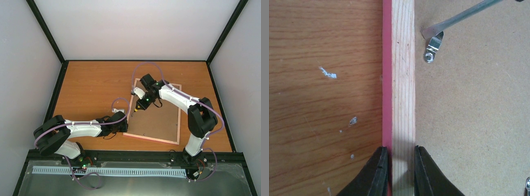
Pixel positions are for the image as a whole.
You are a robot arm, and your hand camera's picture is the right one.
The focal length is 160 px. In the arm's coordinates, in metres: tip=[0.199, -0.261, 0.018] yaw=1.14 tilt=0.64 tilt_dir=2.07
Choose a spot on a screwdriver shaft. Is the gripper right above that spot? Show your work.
Screwdriver shaft: at (461, 16)
Where the gripper would land: (400, 157)
Gap right in the image ≈ 0.047 m
Gap up in the image ≈ 0.095 m
Image right, in the arm's axes = (cos(yaw), sin(yaw)) = (cos(1.14), sin(1.14)) = (0.418, 0.909)
Image up, in the arm's axes = (-sin(yaw), cos(yaw)) = (-0.909, 0.418)
Move = gap right × image right + gap up × image up = 0.047 × (0.418, 0.909) + 0.095 × (-0.909, 0.418) = (-0.067, 0.082) m
Goal = tip + move = (0.199, -0.261) + (-0.067, 0.082) = (0.132, -0.179) m
Length of the move = √((-0.067)² + 0.082²) = 0.106 m
Lined up (within 0.02 m)? 0.106 ≥ 0.02, so no
